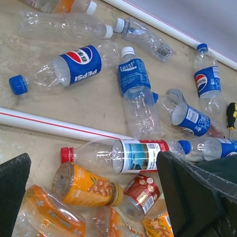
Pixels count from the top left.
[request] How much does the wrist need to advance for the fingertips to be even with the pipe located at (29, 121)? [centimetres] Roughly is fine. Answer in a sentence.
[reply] Measured along the approach axis, the fingertips are short of the pipe located at (29, 121) by 15 centimetres.
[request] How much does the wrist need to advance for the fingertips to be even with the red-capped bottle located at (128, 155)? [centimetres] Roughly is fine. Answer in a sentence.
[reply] Measured along the approach axis, the fingertips are short of the red-capped bottle located at (128, 155) by 12 centimetres.
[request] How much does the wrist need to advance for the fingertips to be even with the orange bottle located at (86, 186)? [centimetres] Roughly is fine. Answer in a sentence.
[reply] Measured along the approach axis, the fingertips are short of the orange bottle located at (86, 186) by 6 centimetres.
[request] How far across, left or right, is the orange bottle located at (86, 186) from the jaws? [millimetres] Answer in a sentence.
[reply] The lateral offset of the orange bottle located at (86, 186) from the gripper fingertips is 25 millimetres to the left.
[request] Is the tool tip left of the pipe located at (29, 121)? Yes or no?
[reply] no
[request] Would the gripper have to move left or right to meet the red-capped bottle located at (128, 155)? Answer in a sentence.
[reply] In this image, the red-capped bottle located at (128, 155) sits on the gripper's right.
